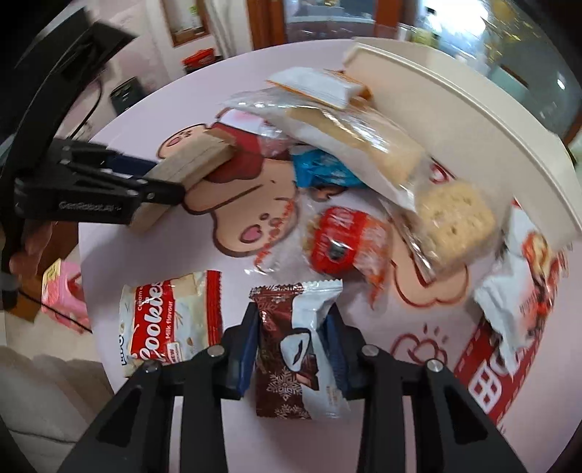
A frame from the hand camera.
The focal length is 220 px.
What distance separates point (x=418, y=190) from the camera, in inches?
Approx. 5.2 inches.

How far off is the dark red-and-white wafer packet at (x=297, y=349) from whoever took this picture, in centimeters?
Approx. 9.9 centimeters.

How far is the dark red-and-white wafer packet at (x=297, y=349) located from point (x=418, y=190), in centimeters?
Approx. 12.7 centimeters.

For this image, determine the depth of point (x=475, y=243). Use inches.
Approx. 4.4 inches.

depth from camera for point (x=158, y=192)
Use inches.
Approx. 5.3 inches.

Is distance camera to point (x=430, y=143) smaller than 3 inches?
No.

